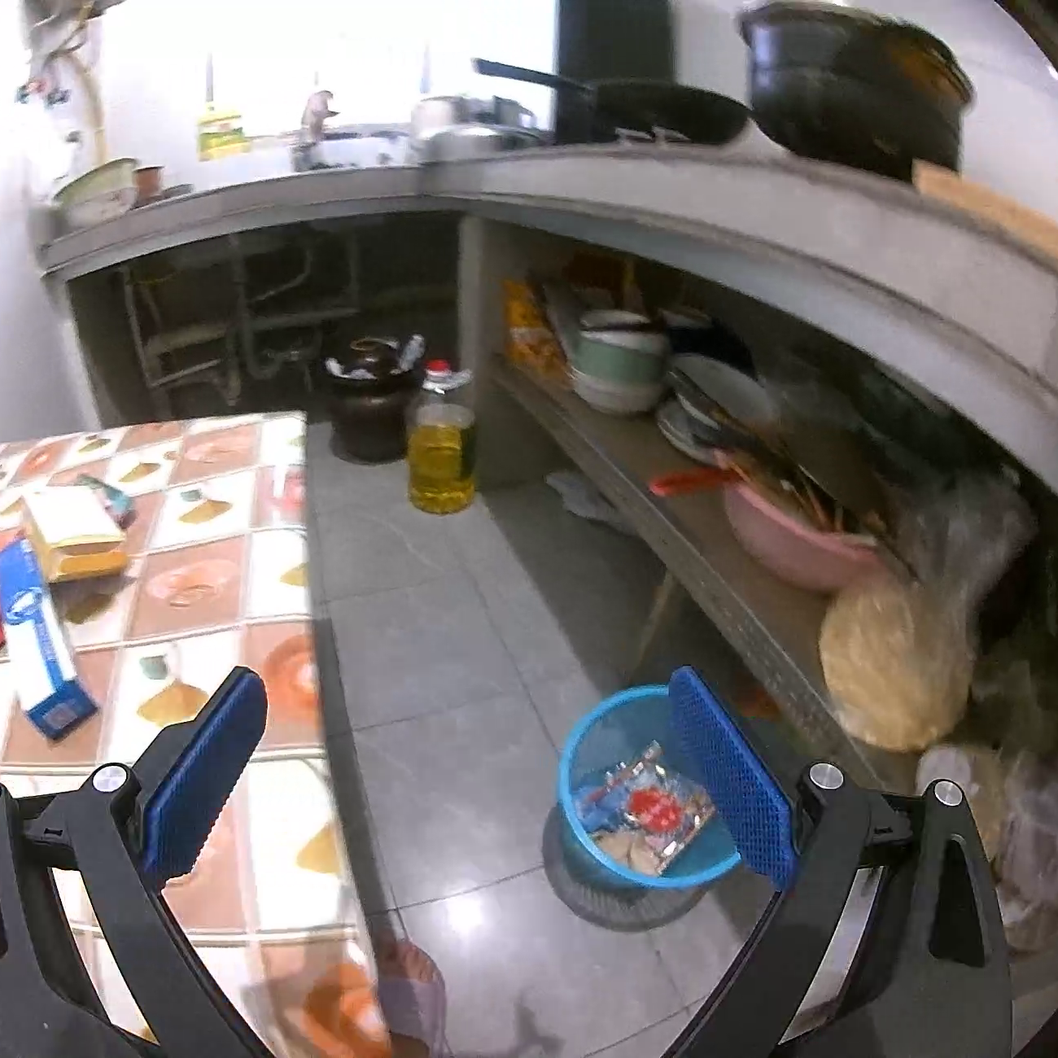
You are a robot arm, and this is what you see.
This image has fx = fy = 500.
### is the oil bottle over 200 mm wide
Answer yes or no.
No.

### If I'm looking through this camera, how far away is the oil bottle in millimetres? Digits only.
1082

